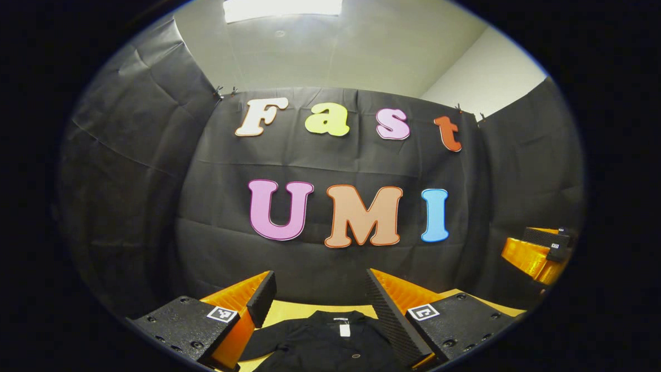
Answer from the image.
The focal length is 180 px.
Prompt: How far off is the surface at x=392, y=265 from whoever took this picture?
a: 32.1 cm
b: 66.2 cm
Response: b: 66.2 cm

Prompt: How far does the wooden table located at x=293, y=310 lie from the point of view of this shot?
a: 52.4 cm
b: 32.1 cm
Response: a: 52.4 cm

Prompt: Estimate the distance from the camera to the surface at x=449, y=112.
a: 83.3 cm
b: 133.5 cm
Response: a: 83.3 cm

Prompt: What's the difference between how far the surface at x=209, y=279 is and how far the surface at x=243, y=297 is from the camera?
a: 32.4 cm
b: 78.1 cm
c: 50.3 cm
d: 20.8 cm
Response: c: 50.3 cm

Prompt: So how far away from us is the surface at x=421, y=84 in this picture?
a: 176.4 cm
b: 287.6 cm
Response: a: 176.4 cm

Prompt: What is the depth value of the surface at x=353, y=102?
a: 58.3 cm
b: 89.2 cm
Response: b: 89.2 cm

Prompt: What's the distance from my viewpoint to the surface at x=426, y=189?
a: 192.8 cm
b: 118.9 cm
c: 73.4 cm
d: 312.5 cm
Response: c: 73.4 cm

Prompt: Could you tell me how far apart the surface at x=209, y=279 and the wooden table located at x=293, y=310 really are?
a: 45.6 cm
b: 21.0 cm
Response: a: 45.6 cm

